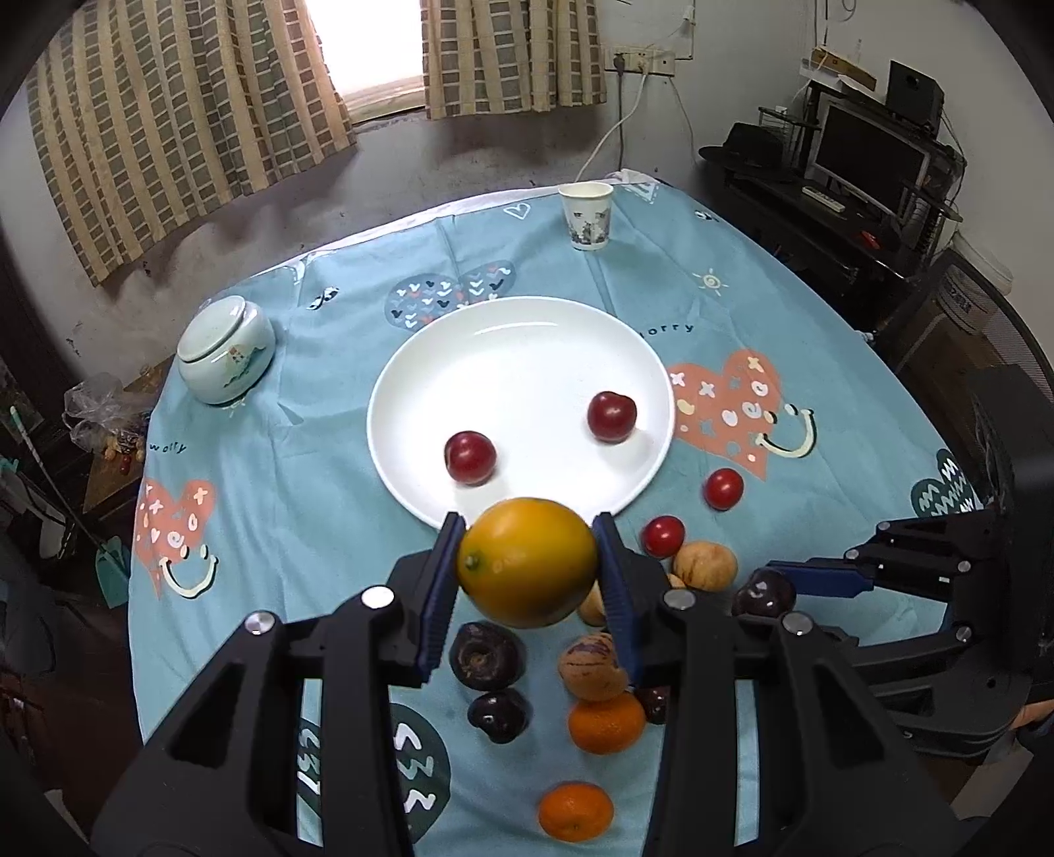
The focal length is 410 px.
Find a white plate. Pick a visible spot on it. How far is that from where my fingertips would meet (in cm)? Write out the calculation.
Where the fingertips would meet: at (526, 523), depth ≈ 13.1 cm
White plate: at (514, 370), depth ≈ 38.1 cm
Ahead = object depth - fingertip depth = 38.1 - 13.1 = 25.0 cm
Right of the fingertips ≈ -1.2 cm
Down from the fingertips ≈ -8.0 cm
Straight-line distance = √(ahead² + right² + down²) = √(25.0² + (-1.2)² + (-8.0)²) = 26.3 cm
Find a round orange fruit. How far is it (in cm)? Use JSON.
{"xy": [605, 727], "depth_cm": 17.5}
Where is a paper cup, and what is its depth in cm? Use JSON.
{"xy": [587, 200], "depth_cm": 45.3}
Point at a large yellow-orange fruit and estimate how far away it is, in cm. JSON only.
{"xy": [528, 554], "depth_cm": 9.3}
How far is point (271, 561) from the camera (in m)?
0.276
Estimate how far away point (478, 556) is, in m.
0.095
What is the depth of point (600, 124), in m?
0.963
